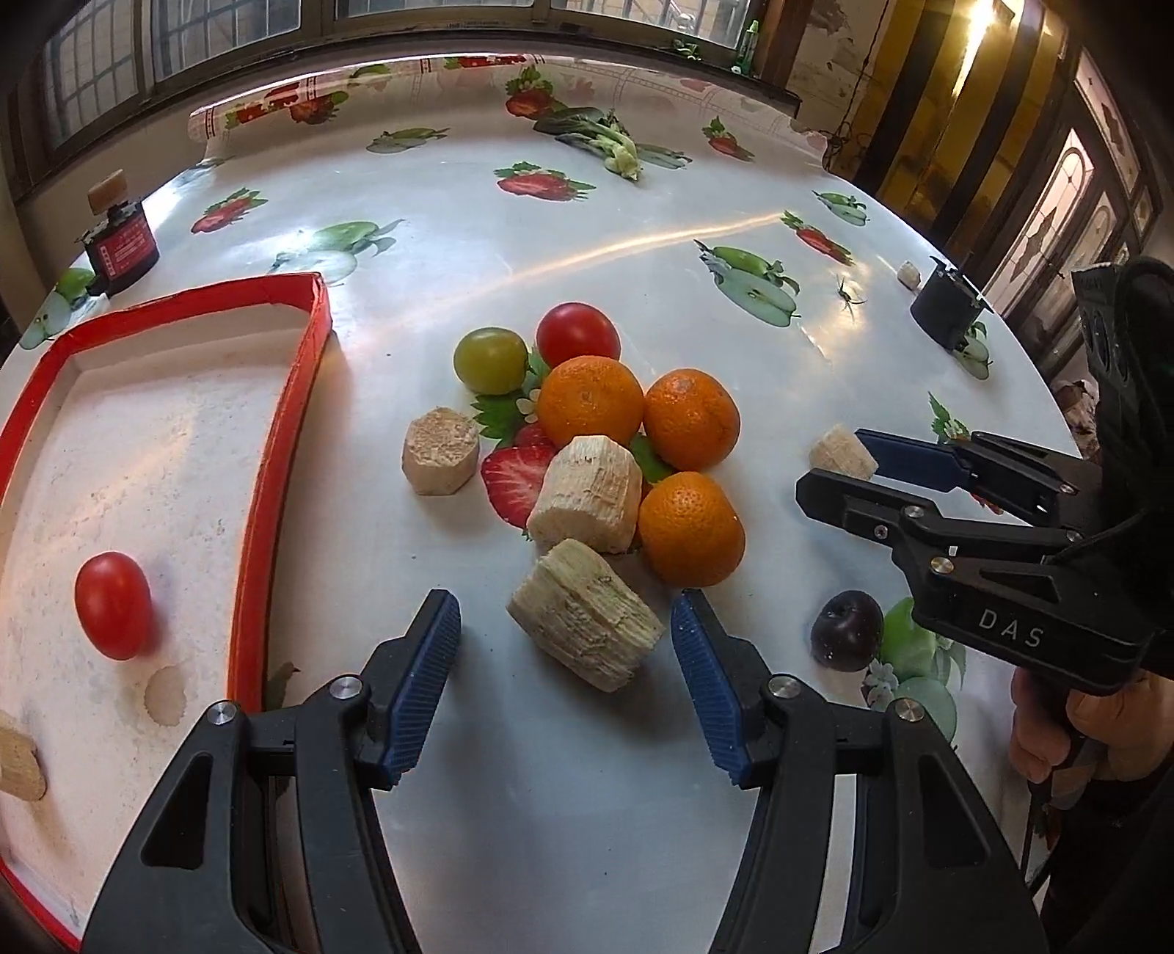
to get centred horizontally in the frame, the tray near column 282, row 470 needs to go right.
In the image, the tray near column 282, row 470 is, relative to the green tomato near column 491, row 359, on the left.
